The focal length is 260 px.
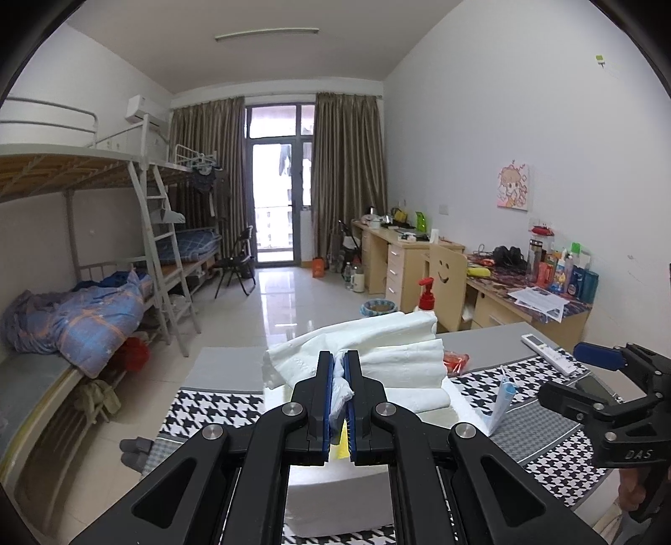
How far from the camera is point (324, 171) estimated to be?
347.9cm

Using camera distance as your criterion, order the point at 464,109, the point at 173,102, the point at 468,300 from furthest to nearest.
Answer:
the point at 173,102, the point at 464,109, the point at 468,300

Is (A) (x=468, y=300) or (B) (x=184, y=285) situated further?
(B) (x=184, y=285)

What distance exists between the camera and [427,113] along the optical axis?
85.41 inches

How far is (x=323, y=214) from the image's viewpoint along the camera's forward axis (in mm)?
3681

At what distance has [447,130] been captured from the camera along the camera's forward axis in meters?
1.902

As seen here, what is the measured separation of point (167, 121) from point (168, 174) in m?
1.759

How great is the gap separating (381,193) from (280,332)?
2.679 meters

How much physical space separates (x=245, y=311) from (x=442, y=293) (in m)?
1.883

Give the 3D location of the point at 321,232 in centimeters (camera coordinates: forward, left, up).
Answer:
(375.6, 23.9, 88.6)

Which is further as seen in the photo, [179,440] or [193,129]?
[193,129]

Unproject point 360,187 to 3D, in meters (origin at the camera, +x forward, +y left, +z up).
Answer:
(3.671, -0.345, 1.587)

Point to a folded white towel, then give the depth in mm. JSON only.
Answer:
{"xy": [390, 356], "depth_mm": 136}

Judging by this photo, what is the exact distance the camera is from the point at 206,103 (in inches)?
109.91

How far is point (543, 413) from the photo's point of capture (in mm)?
324

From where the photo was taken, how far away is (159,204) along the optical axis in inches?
60.90

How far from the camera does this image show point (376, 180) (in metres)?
3.619

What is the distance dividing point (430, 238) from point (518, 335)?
155.3 centimetres
